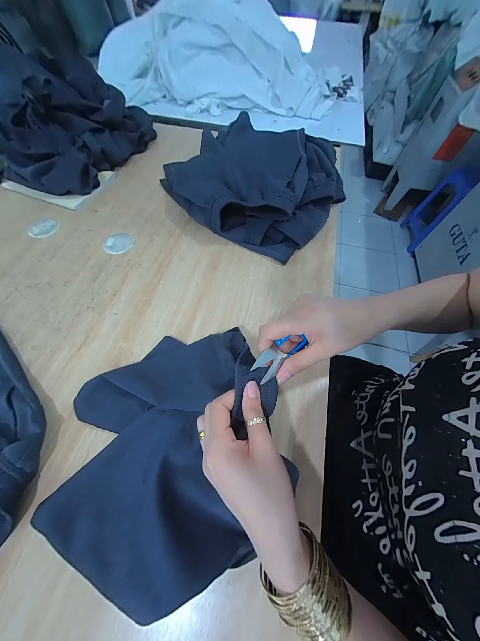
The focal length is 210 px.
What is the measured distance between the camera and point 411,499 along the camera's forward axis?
0.569ft

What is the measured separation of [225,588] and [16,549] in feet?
0.864

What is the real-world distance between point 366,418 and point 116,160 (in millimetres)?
876

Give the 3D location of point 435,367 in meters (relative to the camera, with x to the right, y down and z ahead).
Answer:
(0.186, 0.045, 0.204)

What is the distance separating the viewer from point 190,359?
328 mm

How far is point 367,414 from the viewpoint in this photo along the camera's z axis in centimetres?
32.6

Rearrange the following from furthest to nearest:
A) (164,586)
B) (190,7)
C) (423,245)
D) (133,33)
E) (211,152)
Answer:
(423,245)
(133,33)
(190,7)
(211,152)
(164,586)

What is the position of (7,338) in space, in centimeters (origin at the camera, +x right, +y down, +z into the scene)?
(-41.2, 3.1, 38.0)

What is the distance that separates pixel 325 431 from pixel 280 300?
0.783 ft

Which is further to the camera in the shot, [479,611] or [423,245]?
[423,245]

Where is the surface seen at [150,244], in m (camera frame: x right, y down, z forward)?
(-0.209, -0.177, 0.501)

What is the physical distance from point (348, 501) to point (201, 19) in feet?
4.537

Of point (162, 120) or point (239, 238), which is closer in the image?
point (239, 238)

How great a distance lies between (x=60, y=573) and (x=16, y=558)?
0.191 ft

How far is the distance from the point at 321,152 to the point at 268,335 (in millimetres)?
551

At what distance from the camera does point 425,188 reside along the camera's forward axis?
1568mm

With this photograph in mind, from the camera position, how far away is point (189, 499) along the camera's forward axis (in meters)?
0.257

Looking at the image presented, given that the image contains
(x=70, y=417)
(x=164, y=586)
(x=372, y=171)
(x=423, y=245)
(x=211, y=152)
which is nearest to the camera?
(x=164, y=586)

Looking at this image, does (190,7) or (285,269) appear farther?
(190,7)

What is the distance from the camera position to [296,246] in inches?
19.12

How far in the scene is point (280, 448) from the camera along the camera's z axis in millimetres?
323

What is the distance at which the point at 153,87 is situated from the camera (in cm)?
86.8

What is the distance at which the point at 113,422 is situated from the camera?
0.314 metres
